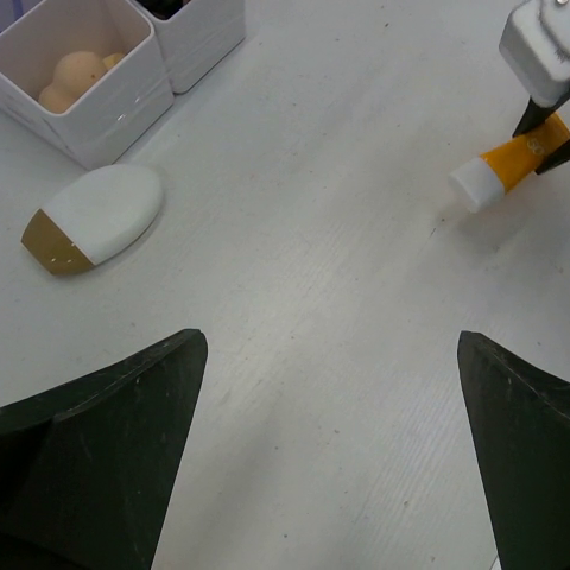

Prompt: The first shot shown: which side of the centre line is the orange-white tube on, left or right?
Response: right

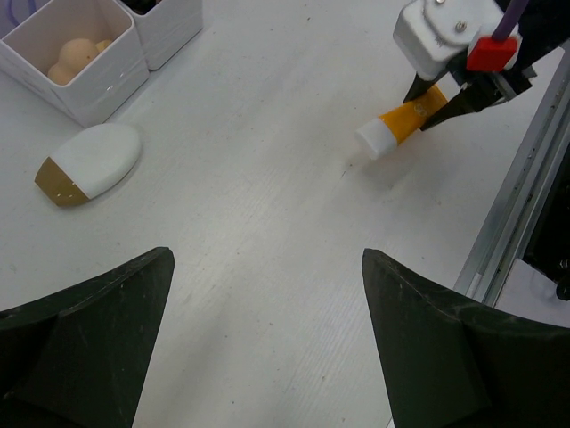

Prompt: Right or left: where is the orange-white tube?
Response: right

